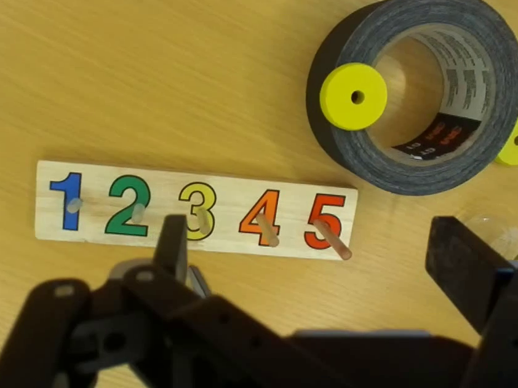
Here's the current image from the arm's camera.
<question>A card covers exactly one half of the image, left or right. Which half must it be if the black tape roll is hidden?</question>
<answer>right</answer>
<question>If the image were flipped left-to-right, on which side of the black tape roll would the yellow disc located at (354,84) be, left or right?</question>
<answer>right</answer>
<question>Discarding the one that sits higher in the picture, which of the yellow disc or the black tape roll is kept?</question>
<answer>the yellow disc</answer>
